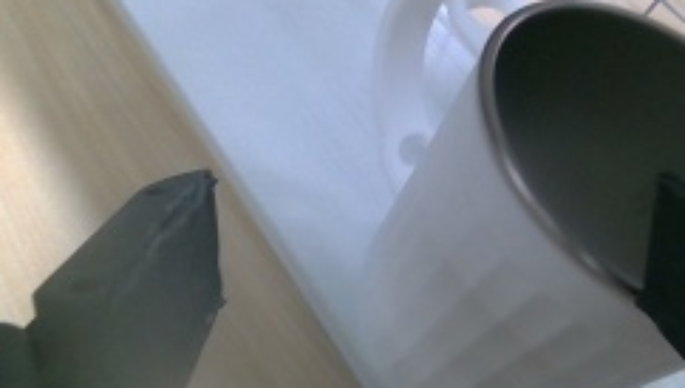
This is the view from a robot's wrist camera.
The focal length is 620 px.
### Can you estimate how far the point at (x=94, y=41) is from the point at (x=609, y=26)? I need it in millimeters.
197

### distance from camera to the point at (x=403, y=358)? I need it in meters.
0.173

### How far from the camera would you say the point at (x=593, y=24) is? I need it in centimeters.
15.5

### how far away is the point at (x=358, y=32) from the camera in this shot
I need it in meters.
0.275

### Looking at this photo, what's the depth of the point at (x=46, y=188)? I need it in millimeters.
214

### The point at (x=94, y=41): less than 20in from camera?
Yes.

